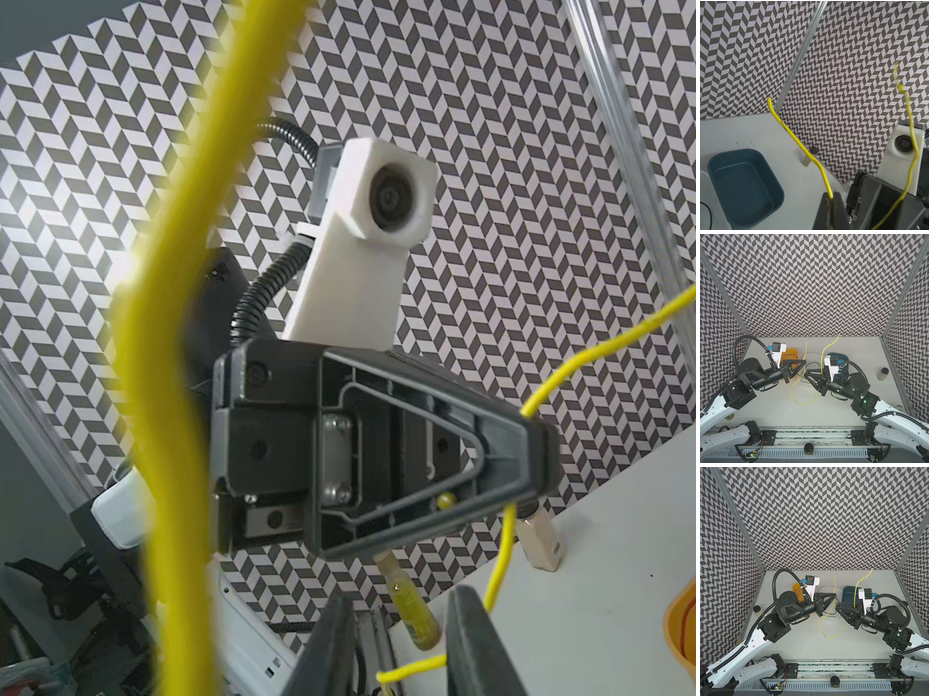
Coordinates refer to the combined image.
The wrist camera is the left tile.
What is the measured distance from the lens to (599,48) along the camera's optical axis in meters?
0.678

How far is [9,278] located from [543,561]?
871 millimetres

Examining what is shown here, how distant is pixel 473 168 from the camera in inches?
27.45

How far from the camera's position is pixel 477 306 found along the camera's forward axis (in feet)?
2.344

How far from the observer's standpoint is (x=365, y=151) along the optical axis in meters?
0.177

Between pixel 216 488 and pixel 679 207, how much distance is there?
850 millimetres

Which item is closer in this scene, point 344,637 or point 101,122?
point 344,637

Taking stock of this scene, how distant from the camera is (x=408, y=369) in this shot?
0.148 meters

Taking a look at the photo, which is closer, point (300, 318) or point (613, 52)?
point (300, 318)

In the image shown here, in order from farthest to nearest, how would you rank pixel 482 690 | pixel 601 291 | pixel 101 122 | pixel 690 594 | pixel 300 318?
pixel 601 291 → pixel 101 122 → pixel 690 594 → pixel 300 318 → pixel 482 690

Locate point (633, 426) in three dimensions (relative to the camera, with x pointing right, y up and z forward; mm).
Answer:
(525, -136, 731)

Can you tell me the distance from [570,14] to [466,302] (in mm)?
461

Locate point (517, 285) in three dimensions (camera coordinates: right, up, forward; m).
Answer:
(0.298, 0.101, 0.715)

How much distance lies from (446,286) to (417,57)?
338mm

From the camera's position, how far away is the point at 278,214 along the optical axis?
2.174 ft

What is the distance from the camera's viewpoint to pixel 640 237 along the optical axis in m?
0.723

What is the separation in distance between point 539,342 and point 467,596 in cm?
71.6

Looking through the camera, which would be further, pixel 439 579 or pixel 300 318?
pixel 439 579

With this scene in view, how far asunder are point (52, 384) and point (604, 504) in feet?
2.957

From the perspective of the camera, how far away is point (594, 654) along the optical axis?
18.62 inches

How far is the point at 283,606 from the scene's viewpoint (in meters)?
0.729

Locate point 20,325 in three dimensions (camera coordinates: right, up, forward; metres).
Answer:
(-0.466, 0.027, 0.648)

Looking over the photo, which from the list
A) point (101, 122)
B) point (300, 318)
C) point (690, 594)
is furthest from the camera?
point (101, 122)
